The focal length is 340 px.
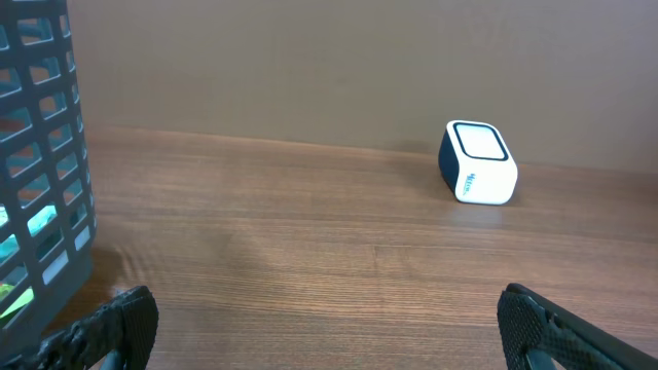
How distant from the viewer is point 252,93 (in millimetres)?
581

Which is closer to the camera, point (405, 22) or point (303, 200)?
point (303, 200)

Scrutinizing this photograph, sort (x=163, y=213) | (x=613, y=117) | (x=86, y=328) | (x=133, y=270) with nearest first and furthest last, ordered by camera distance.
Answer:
1. (x=86, y=328)
2. (x=133, y=270)
3. (x=163, y=213)
4. (x=613, y=117)

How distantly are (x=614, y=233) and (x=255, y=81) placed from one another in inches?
23.22

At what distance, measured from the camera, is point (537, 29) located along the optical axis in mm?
526

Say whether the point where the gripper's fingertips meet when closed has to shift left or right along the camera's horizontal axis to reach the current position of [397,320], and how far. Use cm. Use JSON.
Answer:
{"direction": "right", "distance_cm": 6.2}

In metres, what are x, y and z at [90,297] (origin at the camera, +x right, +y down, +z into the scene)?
(-0.211, 0.099, 0.291)

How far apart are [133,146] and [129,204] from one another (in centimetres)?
17.8

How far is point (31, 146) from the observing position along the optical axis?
232mm

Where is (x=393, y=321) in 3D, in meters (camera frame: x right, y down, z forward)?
(0.057, 0.122, 0.301)

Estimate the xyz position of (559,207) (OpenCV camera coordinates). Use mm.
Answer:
(352, 33, 509)

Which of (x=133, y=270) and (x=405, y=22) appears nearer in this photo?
(x=133, y=270)

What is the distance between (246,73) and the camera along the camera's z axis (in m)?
0.563

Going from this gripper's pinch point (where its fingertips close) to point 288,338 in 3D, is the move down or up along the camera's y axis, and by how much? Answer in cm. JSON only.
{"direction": "down", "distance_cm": 9.3}

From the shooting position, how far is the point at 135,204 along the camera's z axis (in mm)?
413

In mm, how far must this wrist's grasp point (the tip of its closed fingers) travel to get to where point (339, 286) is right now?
245

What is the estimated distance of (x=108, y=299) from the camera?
0.954ft

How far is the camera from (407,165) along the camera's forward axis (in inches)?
22.86

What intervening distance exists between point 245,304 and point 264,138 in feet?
1.245

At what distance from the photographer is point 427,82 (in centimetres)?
57.2

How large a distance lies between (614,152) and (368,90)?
1.626 feet

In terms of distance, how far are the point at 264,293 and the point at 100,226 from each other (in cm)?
21.3

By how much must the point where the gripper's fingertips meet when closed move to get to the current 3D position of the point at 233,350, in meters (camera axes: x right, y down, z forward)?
(-0.075, 0.097, 0.167)

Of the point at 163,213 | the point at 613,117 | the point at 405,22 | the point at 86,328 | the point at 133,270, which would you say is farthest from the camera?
the point at 613,117

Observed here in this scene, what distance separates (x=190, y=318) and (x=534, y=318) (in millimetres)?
277

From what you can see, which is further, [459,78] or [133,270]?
[459,78]

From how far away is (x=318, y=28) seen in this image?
527 millimetres
